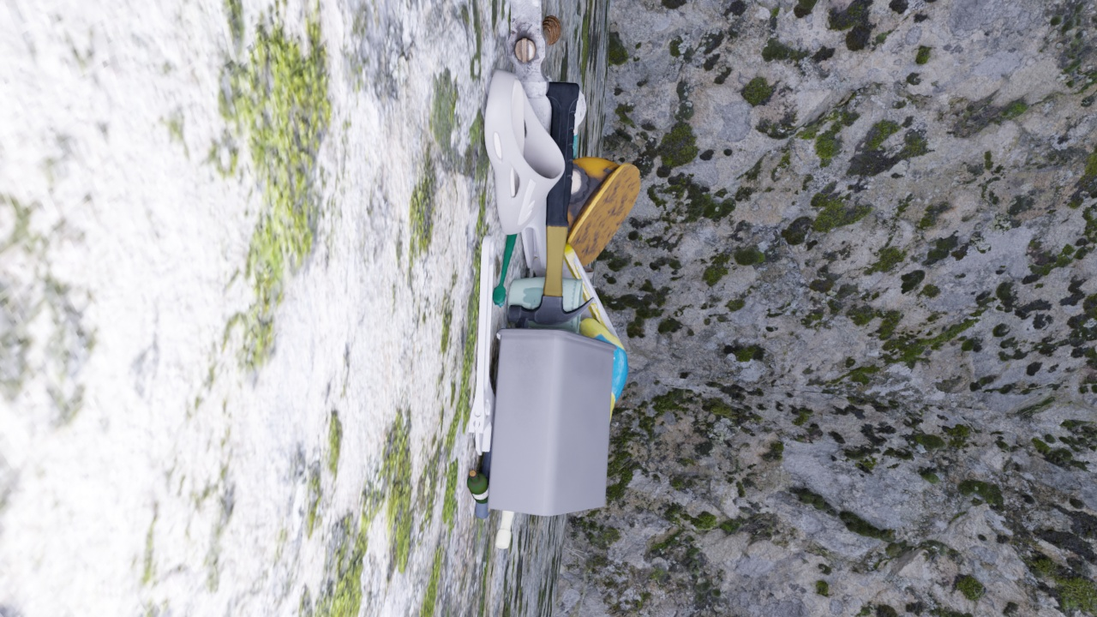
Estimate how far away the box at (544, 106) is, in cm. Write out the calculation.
Endpoints: (528, 100), (585, 100)
Physical span ≈ 8.5 cm
Apparent span = 585 - 528 = 57 px
Focal length ≈ 790 px
Distance = focal length * physical span / apparent span = 790 * 8.5 / 57 = 117.8 cm
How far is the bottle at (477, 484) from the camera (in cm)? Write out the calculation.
Endpoints: (477, 471), (477, 502)
Physical span ≈ 3.8 cm
Apparent span = 502 - 471 = 31 px
Distance = focal length * physical span / apparent span = 790 * 3.8 / 31 = 96.8 cm
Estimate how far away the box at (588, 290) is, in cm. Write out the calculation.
Endpoints: (566, 246), (613, 336)
Physical span ≈ 17.1 cm
Apparent span = sqrt((613 - 566)^2 + (336 - 246)^2) = 102 px
Distance = focal length * physical span / apparent span = 790 * 17.1 / 102 = 132.4 cm
